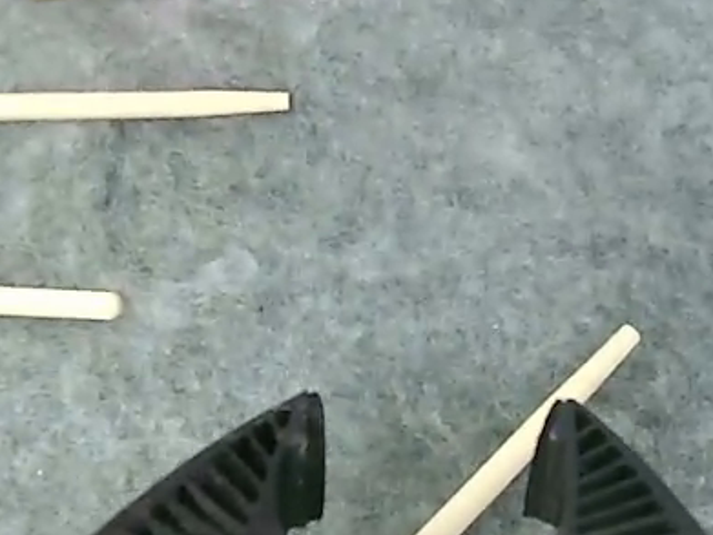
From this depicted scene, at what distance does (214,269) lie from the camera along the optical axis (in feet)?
0.54

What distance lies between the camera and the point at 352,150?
0.17 m

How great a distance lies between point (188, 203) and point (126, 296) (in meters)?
0.02

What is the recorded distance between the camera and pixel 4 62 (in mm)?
180

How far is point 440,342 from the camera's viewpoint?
164 mm

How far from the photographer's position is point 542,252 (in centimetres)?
16.8

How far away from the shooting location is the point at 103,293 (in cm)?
16.4

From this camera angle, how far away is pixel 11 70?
179mm

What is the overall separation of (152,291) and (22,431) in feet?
0.12

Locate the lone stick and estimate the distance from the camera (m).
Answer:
(449,521), 0.153 m

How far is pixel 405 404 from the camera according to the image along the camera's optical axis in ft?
0.53

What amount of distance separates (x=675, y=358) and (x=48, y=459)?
0.398 ft

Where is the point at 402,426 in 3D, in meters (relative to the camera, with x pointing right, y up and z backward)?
(0.009, -0.031, -0.159)

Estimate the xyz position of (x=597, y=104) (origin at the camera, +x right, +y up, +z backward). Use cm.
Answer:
(5.1, 3.5, -17.8)
